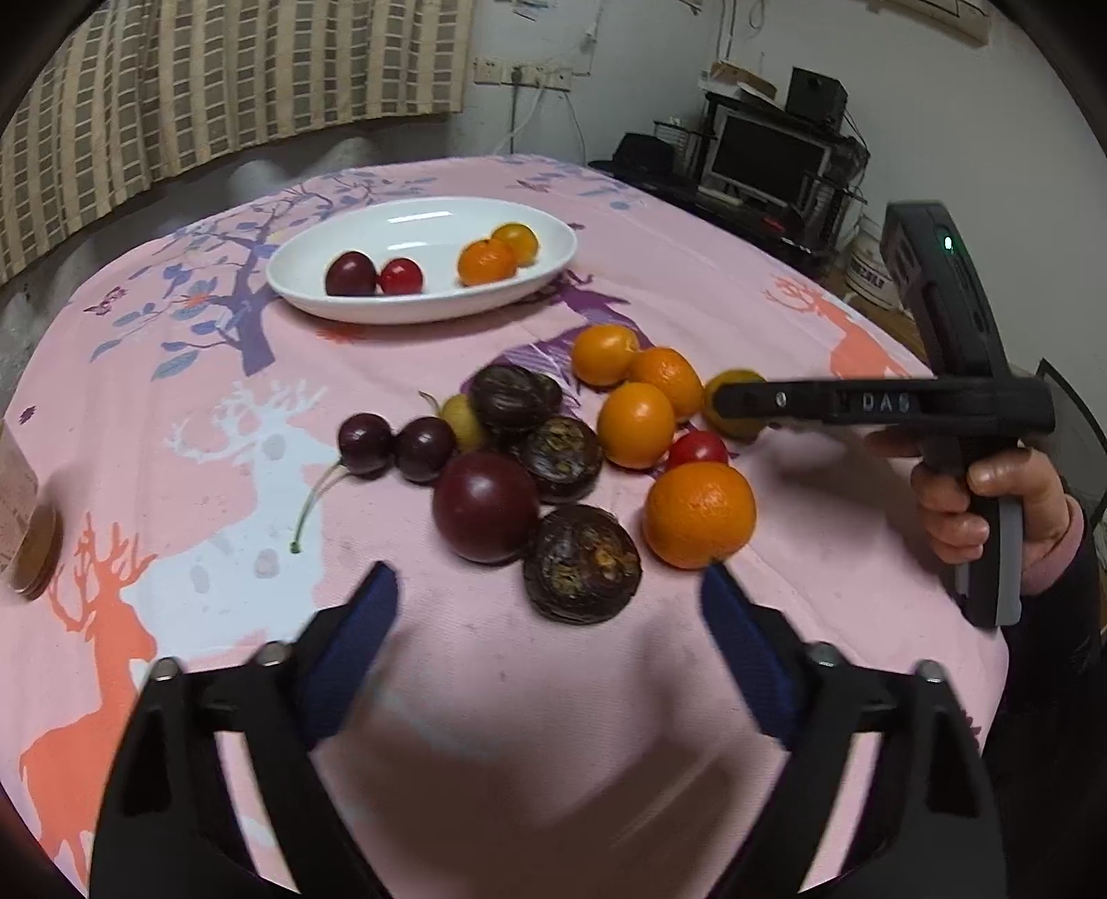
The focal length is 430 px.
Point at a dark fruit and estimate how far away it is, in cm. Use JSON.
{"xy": [486, 497], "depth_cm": 14.5}
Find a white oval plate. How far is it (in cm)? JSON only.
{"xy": [428, 229], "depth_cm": 37.3}
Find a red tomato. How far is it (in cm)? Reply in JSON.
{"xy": [697, 445], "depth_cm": 18.3}
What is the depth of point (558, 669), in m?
0.14
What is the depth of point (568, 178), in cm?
58.6
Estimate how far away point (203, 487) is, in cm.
16.0
